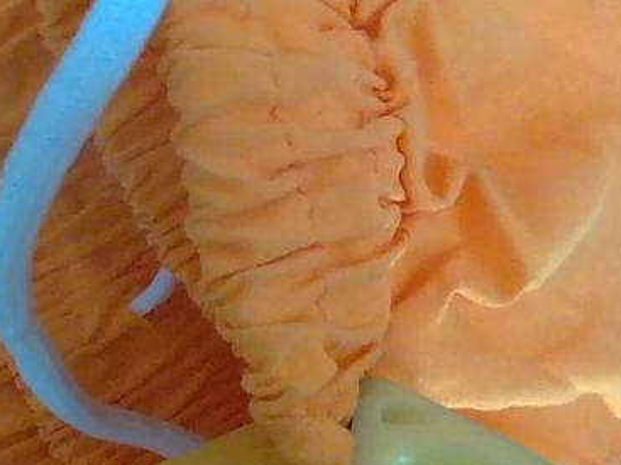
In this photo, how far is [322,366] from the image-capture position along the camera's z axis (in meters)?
0.078

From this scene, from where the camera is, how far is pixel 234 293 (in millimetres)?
76

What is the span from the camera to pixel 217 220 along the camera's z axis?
75 mm

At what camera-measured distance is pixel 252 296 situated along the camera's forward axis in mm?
76

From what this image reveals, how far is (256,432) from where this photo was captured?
80 mm

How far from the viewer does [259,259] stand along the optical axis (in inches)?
3.02

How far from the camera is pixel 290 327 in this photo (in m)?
0.077
